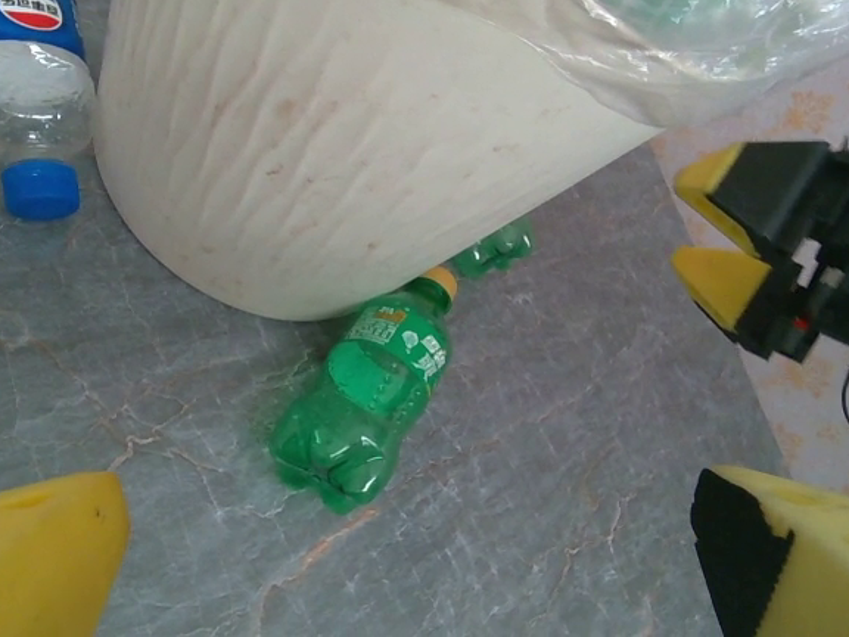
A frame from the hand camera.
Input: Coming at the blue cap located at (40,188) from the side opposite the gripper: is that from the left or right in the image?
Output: Left
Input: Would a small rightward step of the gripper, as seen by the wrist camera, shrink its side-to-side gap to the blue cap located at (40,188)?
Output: No
